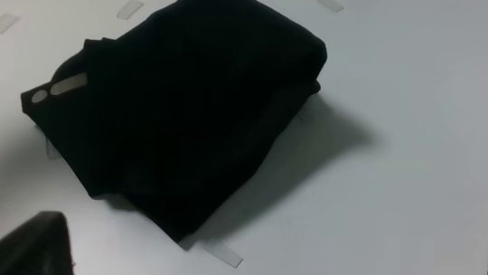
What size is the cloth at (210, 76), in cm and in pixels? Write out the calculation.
Real size ≈ 21.4 cm
Edges: (82, 183), (283, 16)
Size in pixels = sqrt((283 - 82)^2 + (183 - 16)^2) = 261 px
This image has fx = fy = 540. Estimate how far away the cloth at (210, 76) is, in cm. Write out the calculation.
Distance from the camera = focal length * real size / size in pixels = 540 * 21.4 / 261 = 44.3 cm
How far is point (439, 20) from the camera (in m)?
0.556
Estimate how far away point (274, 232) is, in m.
0.414
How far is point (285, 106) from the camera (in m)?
0.448
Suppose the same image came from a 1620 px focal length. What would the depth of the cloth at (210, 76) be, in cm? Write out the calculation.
Distance from the camera = focal length * real size / size in pixels = 1620 * 21.4 / 261 = 132.8 cm
